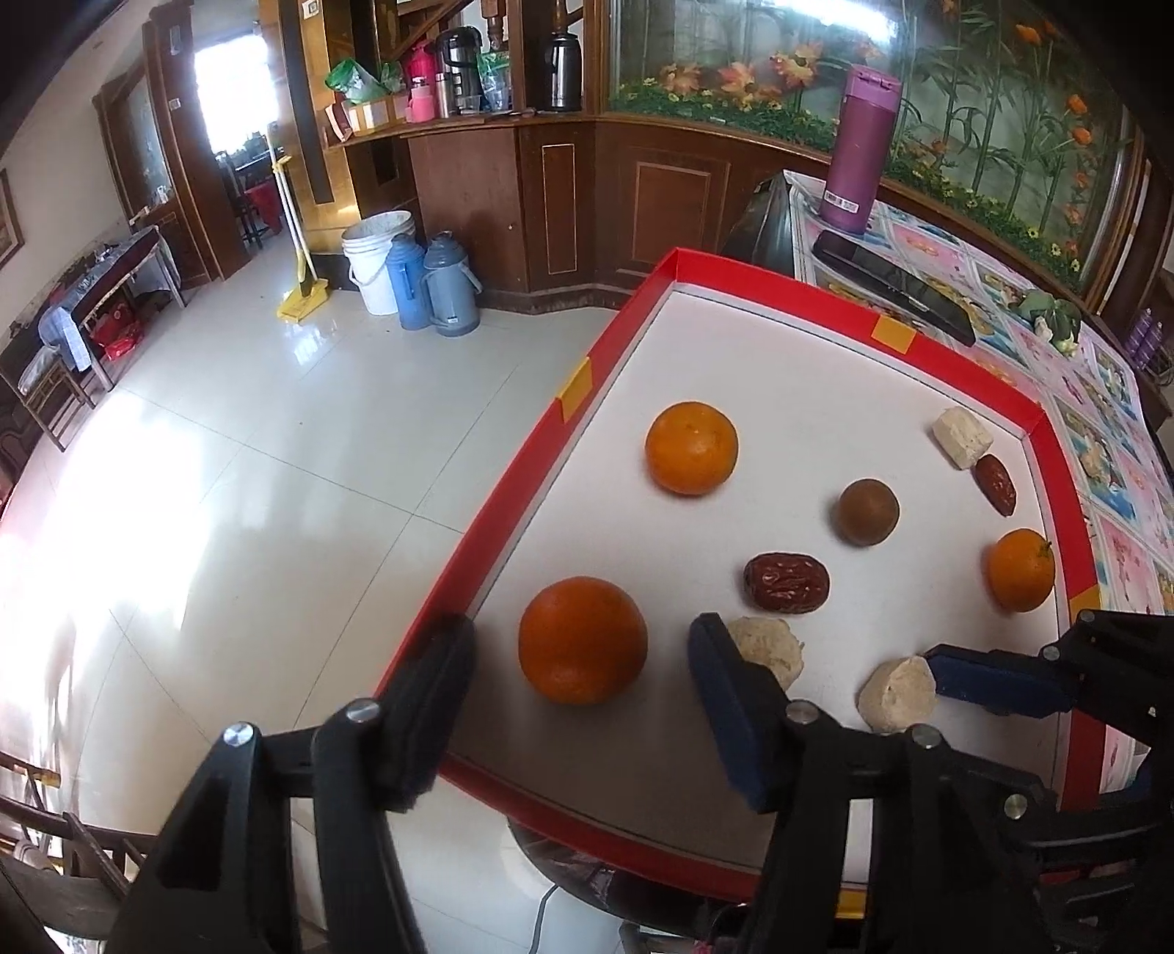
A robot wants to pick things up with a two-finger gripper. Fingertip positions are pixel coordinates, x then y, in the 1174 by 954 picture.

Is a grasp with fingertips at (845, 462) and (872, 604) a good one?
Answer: Yes

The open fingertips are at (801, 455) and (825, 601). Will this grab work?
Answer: No

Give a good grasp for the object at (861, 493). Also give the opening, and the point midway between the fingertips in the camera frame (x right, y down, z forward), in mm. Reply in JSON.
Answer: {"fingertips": [[845, 482], [872, 576]], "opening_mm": 41, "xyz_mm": [102, 8, 142]}

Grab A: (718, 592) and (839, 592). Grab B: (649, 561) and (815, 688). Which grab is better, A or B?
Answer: A

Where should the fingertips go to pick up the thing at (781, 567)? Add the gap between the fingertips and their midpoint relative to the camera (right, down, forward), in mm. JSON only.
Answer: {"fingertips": [[771, 539], [791, 649]], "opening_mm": 39, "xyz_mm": [64, 27, 132]}

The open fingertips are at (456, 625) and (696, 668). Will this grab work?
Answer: No

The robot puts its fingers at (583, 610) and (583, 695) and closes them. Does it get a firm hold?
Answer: No

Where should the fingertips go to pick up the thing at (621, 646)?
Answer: [[487, 652], [678, 646]]

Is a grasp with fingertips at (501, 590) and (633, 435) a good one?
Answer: No

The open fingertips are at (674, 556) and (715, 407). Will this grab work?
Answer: Yes

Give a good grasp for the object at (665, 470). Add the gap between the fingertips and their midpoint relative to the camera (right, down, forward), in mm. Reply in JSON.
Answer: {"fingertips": [[615, 448], [759, 489]], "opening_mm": 54, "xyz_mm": [38, -13, 156]}

